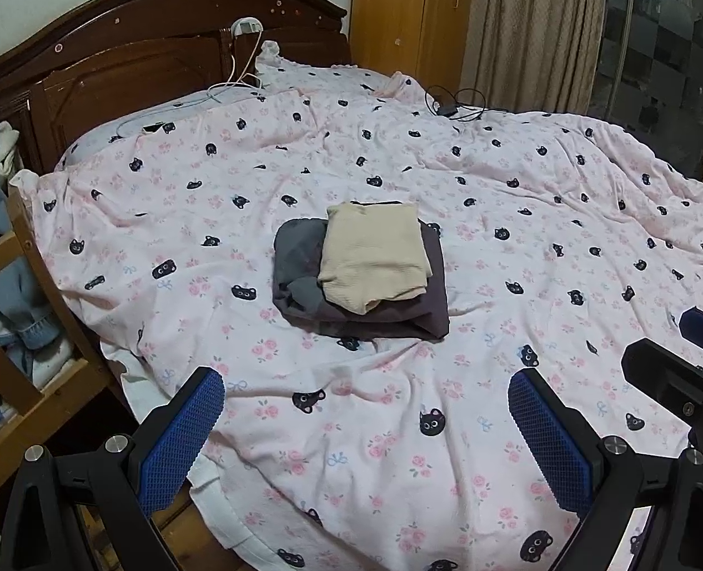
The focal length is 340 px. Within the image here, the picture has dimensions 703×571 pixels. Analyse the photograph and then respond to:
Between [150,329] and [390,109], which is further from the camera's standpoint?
[390,109]

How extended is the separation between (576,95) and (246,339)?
2109mm

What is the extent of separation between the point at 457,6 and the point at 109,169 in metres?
1.912

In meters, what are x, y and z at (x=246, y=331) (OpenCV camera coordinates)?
(-0.112, 0.049, 0.349)

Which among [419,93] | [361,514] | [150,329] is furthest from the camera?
[419,93]

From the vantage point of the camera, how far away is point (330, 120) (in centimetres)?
88.5

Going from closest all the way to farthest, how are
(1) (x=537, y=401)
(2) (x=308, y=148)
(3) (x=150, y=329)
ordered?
(1) (x=537, y=401) < (3) (x=150, y=329) < (2) (x=308, y=148)

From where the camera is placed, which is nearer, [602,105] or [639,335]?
[639,335]

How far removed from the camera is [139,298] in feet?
1.109

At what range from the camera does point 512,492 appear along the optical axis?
0.239 metres

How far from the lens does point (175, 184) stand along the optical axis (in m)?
0.582

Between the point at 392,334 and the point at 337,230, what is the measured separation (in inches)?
5.36

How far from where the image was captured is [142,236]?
0.431 m

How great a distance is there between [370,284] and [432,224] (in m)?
0.266

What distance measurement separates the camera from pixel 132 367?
329mm

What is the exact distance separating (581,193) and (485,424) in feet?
2.447

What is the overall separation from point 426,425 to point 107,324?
380mm

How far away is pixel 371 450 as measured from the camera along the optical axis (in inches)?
10.90

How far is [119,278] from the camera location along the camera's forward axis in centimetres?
36.9

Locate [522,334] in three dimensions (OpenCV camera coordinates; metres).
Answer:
(0.219, 0.064, 0.396)

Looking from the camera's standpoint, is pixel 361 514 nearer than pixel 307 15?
Yes

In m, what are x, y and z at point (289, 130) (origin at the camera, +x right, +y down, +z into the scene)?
(-0.166, -0.403, 0.814)

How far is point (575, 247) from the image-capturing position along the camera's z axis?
566mm
